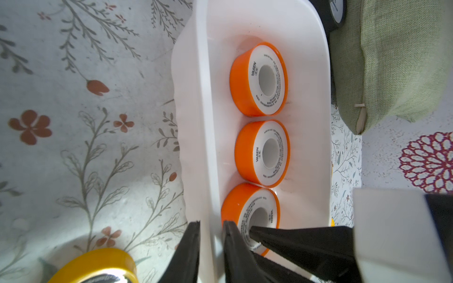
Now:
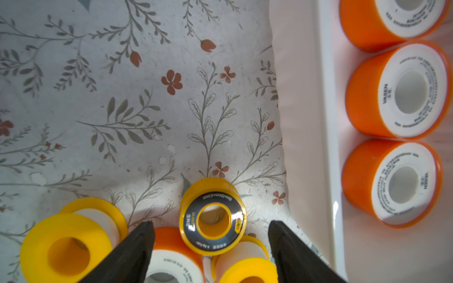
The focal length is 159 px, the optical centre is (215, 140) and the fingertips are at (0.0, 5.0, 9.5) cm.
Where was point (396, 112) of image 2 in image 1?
[263, 167]
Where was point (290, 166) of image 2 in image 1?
[190, 215]
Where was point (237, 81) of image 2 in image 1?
[136, 131]
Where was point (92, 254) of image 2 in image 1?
out of view
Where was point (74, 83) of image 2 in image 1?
out of view
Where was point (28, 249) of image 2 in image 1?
out of view
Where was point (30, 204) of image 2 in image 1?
out of view
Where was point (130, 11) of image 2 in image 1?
out of view
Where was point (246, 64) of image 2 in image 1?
[147, 114]
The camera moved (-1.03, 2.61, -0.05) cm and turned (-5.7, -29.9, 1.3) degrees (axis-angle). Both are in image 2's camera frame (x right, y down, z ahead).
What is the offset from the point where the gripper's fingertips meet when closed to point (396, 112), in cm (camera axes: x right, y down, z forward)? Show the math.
In image 1: (263, 167)
Lens distortion: small, but non-square pixels can throw off triangulation
Estimated depth ≈ 12.1 cm
Right of the camera = (x - centre x) × depth / focal length = (396 - 215) × 12.1 / 159 = 13.8 cm
Down from the camera = (y - centre y) × depth / focal length = (112 - 140) × 12.1 / 159 = -2.1 cm
From the fingertips = (right, down, depth) - fingertips = (13.8, -2.1, 12.1) - (0.0, 5.0, 9.5) = (13.8, -7.1, 2.6) cm
Between the fingers? no
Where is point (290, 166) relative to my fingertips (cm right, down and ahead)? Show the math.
In image 1: (190, 215)
Lens distortion: small, but non-square pixels can throw off triangulation
Estimated depth ≈ 12.4 cm
Right of the camera = (x - centre x) × depth / focal length = (290 - 215) × 12.4 / 159 = 5.8 cm
Down from the camera = (y - centre y) × depth / focal length = (166 - 140) × 12.4 / 159 = 2.0 cm
From the fingertips = (right, down, depth) - fingertips = (5.8, 2.0, 12.4) - (0.0, 5.0, 9.5) = (5.8, -3.0, 2.9) cm
Between the fingers? no
